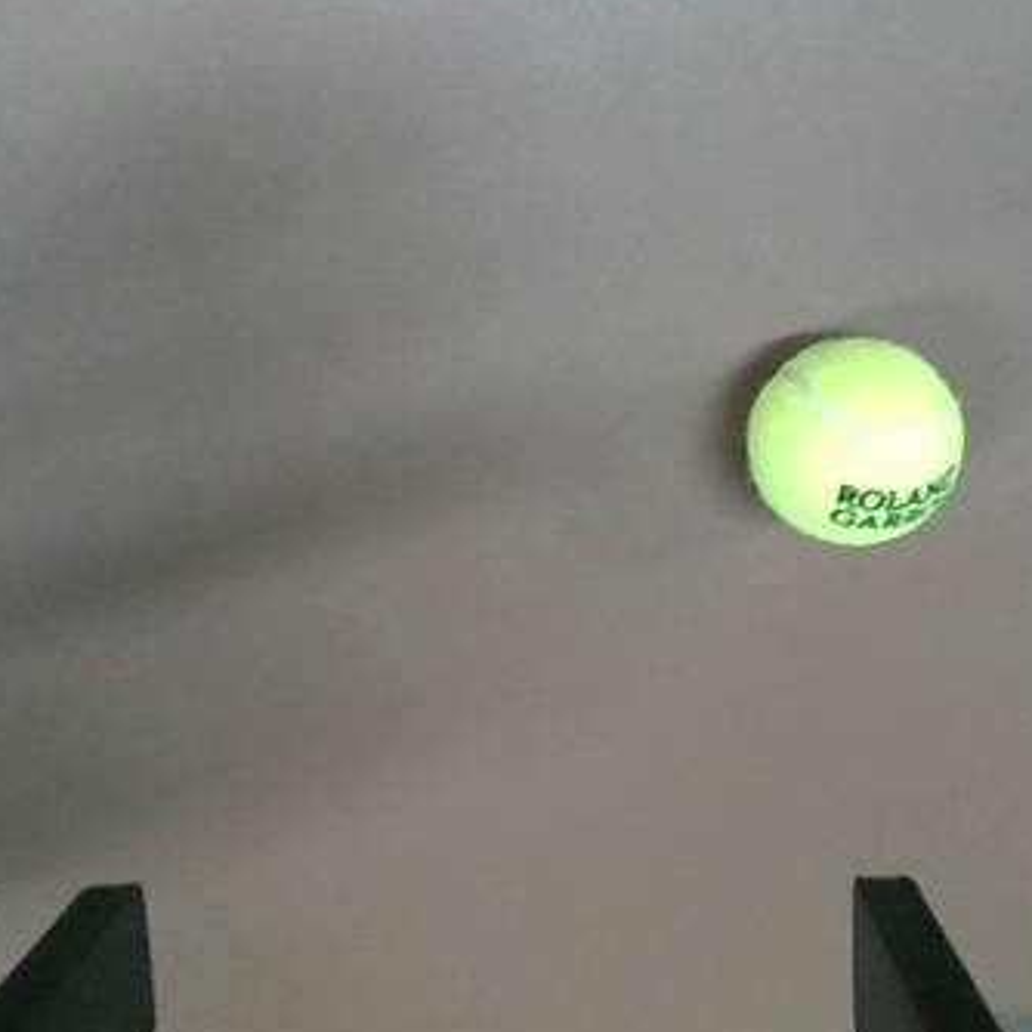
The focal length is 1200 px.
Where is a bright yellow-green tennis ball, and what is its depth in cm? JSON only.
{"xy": [854, 440], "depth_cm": 35.8}
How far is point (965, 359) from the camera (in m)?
0.417
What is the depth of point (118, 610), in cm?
40.9
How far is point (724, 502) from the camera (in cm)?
42.4
